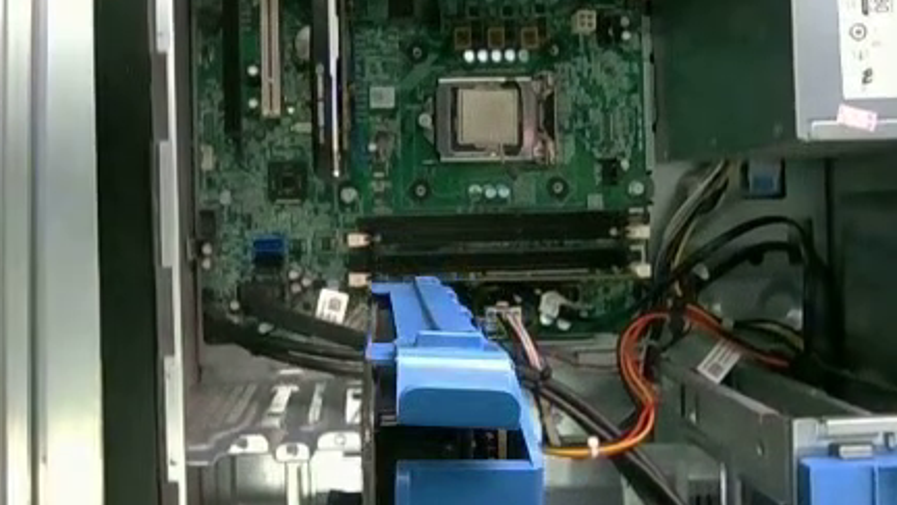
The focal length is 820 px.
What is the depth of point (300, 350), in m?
0.374
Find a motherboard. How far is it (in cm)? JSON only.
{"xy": [422, 88], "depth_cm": 44.4}
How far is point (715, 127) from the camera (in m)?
0.382
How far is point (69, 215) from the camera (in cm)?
45.4
